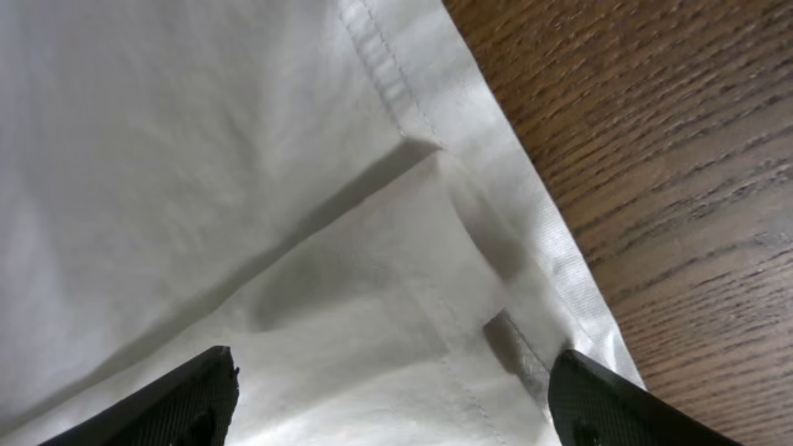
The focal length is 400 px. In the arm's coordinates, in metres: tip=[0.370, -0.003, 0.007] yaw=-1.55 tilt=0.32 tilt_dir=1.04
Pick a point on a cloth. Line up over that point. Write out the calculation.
Cloth: pixel (276, 202)
Spot straight below the gripper: (404, 343)
Offset right in the image: about -0.036 m
Offset up in the image: about 0.035 m
Image right, in the arm's axes = (cos(yaw), sin(yaw)) = (cos(-1.55), sin(-1.55)) = (0.021, -1.000)
Image up, in the arm's axes = (-sin(yaw), cos(yaw)) = (1.000, 0.021)
Move = offset right * image right + offset up * image up = -0.036 * (0.021, -1.000) + 0.035 * (1.000, 0.021) = (0.034, 0.037) m
New position = tip + move = (0.370, -0.003) + (0.034, 0.037) = (0.404, 0.034) m
Distance to move = sqrt(0.034^2 + 0.037^2) = 0.050 m
Lined up to begin with (within 0.02 m)? 0.050 >= 0.02, so no
